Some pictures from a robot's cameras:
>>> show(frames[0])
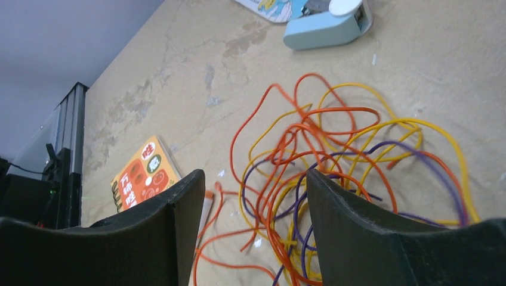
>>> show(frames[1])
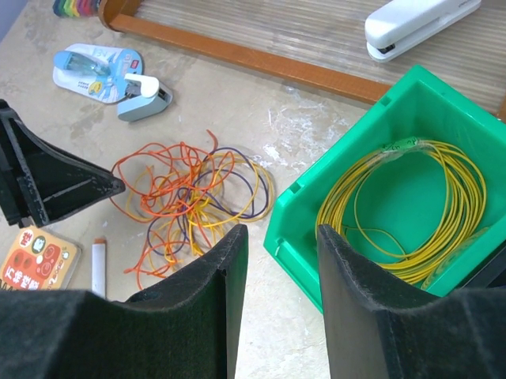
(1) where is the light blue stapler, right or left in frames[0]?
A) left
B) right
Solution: B
